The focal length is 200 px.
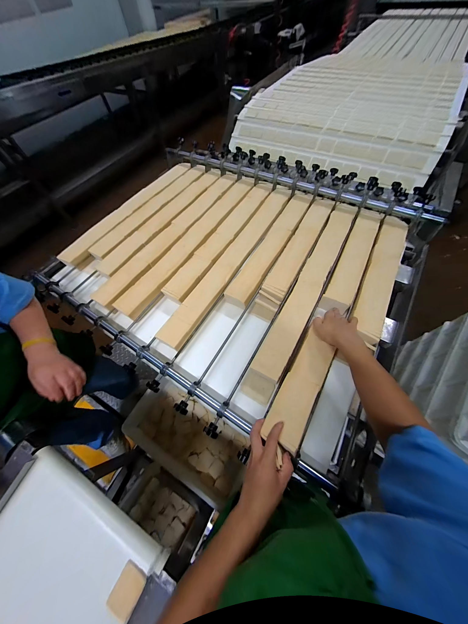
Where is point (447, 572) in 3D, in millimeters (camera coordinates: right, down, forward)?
(181, 220, 172)

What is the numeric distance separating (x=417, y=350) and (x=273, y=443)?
1.169m

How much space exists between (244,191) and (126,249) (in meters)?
0.540

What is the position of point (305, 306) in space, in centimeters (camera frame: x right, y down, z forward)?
(20.2, -1.6, 57.3)

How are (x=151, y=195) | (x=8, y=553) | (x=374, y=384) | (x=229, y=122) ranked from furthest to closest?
(x=229, y=122) > (x=151, y=195) > (x=8, y=553) > (x=374, y=384)

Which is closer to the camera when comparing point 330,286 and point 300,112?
point 330,286

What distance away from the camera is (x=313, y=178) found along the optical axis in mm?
955

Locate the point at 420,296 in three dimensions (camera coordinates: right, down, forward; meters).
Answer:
(1.141, -0.094, 1.242)

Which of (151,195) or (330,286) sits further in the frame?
(151,195)

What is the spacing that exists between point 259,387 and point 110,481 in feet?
4.172

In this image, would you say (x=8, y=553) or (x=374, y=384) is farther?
(x=8, y=553)

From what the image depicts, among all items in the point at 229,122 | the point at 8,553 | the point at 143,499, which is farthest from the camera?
the point at 229,122

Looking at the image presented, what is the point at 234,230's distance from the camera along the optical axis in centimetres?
77.0

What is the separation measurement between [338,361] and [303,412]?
19.6cm

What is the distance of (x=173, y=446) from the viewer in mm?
1085

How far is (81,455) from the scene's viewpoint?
1.231 meters

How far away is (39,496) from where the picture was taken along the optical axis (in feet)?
1.723

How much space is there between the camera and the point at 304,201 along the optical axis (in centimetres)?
81.3

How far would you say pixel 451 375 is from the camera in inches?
28.98

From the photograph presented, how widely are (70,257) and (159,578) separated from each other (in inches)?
37.36

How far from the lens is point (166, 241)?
0.772 meters

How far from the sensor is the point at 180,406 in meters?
0.493

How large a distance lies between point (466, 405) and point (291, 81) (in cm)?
200.0
